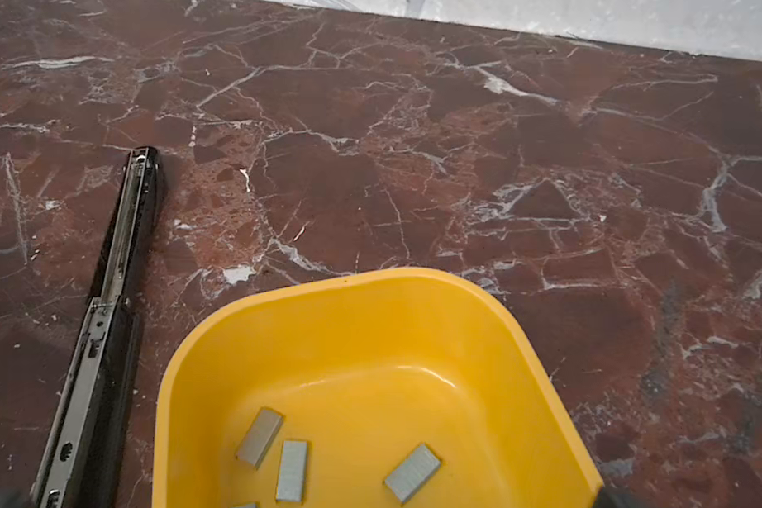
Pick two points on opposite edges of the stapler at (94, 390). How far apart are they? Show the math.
True size: about 3.6 cm
Endpoints: (63, 385), (130, 396)
Size in pixels = sqrt((130 - 63)^2 + (396 - 385)^2) = 68 px
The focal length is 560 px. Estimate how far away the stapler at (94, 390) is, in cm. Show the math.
Depth = focal length * true size / size in pixels = 560 * 3.6 / 68 = 29.6 cm
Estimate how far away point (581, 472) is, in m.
0.21
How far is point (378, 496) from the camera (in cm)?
26.5
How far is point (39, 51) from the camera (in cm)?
62.4
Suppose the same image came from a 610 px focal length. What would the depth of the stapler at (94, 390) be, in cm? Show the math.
Depth = focal length * true size / size in pixels = 610 * 3.6 / 68 = 32.3 cm
